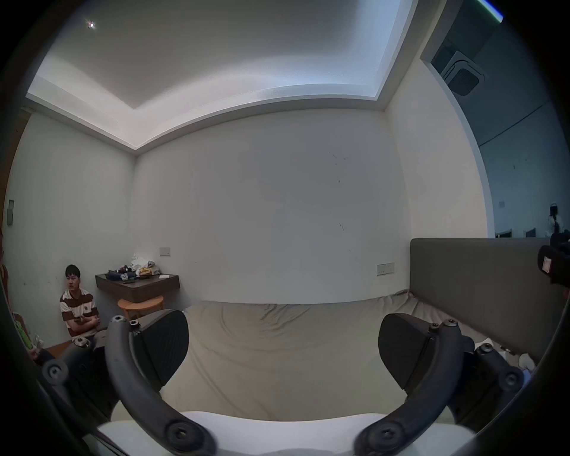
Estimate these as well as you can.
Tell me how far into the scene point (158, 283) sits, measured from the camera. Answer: ~1.22 m
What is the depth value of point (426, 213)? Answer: ~1.03 m
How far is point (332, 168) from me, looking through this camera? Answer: ~1.38 m
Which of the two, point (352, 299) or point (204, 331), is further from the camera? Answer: point (352, 299)
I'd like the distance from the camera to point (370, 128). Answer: ~1.35 m
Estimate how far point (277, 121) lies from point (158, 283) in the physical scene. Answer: ~1.93 m
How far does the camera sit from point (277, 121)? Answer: ~1.46 m
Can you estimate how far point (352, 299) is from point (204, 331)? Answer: ~1.19 m
